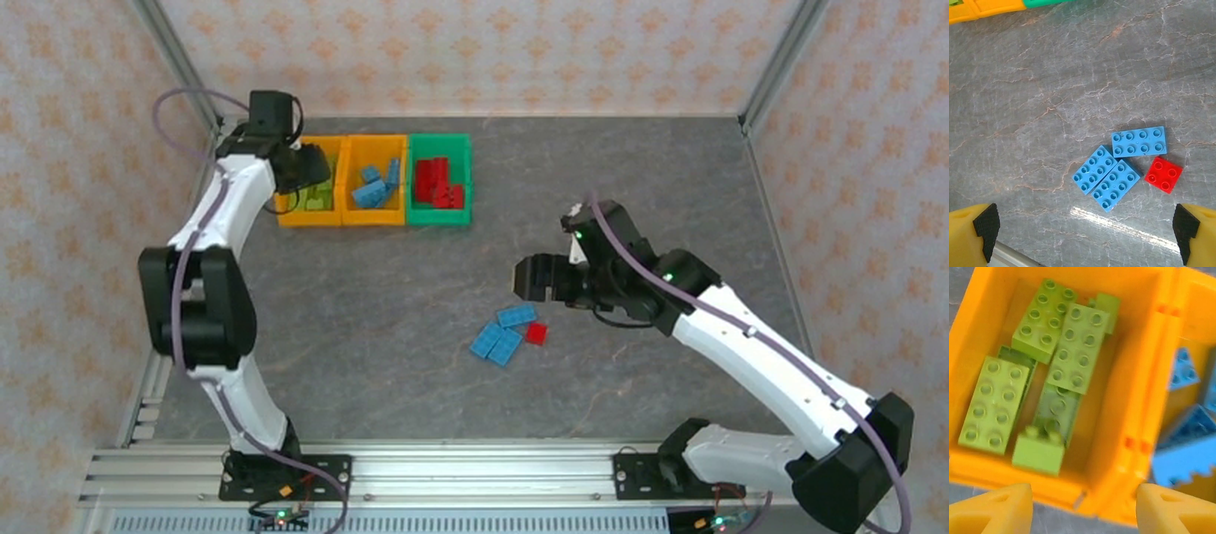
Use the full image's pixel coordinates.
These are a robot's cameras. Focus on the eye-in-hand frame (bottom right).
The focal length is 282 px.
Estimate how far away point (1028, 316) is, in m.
0.210
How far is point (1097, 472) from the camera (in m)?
0.188
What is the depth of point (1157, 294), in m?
0.181
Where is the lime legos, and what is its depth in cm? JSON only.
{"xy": [1077, 349], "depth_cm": 21.1}
